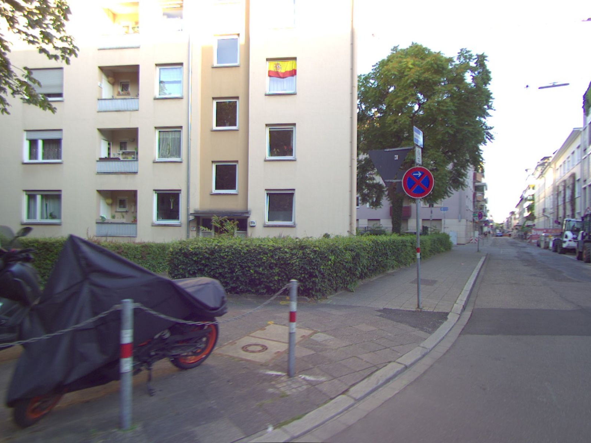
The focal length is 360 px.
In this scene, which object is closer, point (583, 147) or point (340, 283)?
point (340, 283)

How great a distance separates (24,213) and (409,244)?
1816cm

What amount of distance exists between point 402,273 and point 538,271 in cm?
574

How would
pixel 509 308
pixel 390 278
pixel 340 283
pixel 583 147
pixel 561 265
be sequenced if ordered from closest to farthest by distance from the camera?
pixel 509 308 < pixel 340 283 < pixel 390 278 < pixel 561 265 < pixel 583 147

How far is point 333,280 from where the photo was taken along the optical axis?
8.31m

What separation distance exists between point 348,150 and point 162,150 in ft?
27.7

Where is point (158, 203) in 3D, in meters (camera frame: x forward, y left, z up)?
(18.27, 6.92, 0.90)

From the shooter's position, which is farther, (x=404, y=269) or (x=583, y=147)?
(x=583, y=147)

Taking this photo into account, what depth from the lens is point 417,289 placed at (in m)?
9.01

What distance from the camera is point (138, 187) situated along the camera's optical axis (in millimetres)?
16489

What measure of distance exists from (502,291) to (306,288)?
5.32 meters

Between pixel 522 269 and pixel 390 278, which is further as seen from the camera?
pixel 522 269

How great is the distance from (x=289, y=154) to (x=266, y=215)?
2.76m

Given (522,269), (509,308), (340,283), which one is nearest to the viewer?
(509,308)

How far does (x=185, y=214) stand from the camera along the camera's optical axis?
52.9ft

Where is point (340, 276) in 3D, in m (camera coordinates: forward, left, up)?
(8.65, -1.07, -1.26)

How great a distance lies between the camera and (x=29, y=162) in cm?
1712

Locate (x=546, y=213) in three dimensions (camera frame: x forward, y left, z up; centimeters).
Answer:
(6747, -4603, 145)

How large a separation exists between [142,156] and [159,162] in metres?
0.94

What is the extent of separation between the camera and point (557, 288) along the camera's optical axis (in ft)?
31.9

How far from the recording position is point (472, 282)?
36.7 feet

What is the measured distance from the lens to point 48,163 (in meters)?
17.0

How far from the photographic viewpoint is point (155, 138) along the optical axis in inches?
655
